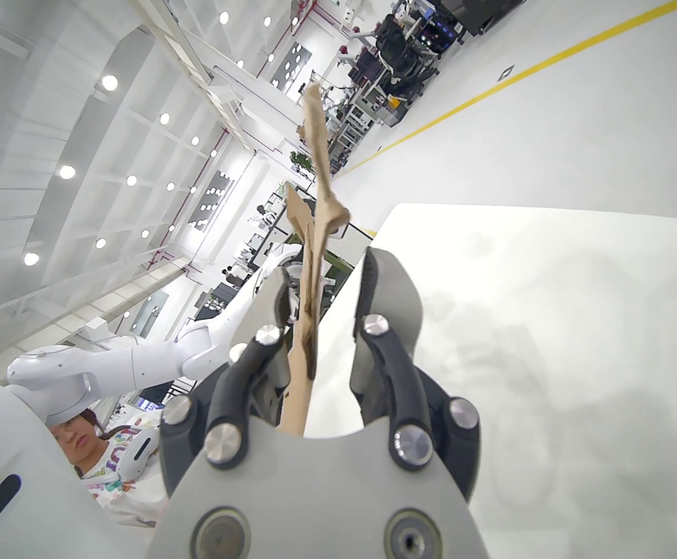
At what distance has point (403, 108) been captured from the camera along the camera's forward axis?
3.130 meters

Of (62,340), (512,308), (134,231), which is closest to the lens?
(512,308)

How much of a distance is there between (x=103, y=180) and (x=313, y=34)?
4.887 m

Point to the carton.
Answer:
(312, 276)

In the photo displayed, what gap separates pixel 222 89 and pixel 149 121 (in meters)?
1.296

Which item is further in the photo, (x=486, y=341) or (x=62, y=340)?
(x=62, y=340)

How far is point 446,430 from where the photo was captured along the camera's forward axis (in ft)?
0.200

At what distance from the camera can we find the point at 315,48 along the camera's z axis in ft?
16.702

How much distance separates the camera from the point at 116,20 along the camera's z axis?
237.6 centimetres

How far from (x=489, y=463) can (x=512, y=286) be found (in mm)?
190

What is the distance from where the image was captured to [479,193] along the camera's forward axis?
1343 millimetres

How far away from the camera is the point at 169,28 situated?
2656 mm

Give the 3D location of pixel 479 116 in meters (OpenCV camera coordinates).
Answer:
(1.072, -1.060, 1.742)

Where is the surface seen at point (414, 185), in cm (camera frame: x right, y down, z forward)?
(67.0, -64.2, 202.1)

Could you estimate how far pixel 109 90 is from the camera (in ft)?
9.663

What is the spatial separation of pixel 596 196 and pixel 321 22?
6.373m

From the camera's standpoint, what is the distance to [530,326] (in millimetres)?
250

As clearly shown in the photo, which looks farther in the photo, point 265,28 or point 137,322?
point 137,322
